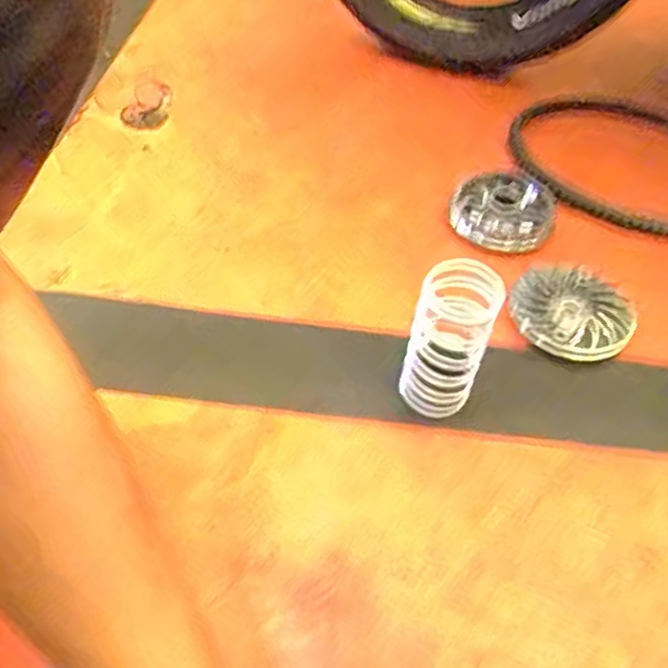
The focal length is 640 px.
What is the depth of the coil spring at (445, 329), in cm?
49.8
